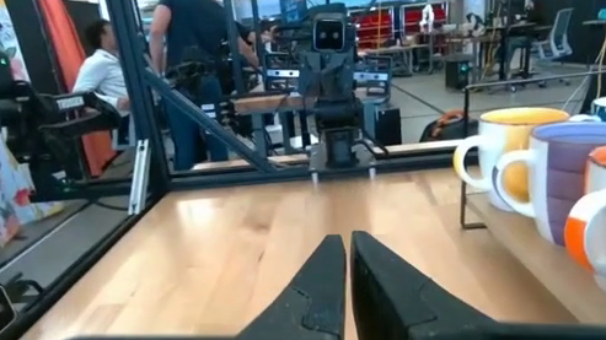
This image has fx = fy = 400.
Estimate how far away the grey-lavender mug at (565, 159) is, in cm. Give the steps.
Physical span ≈ 10.8 cm
Edges: (521, 214), (596, 122)
Span in pixels = √((596 - 521)² + (214 - 122)²) = 119 px
Depth = focal length × physical span / span in pixels = 400 × 10.8 / 119 = 36.3 cm
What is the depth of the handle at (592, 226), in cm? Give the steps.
Physical span ≈ 5.3 cm
Edges: (590, 269), (595, 192)
Span in pixels = √((595 - 590)² + (269 - 192)²) = 77 px
Depth = focal length × physical span / span in pixels = 400 × 5.3 / 77 = 27.5 cm
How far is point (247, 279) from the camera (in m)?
0.461
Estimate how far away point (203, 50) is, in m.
2.490
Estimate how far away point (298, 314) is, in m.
0.064
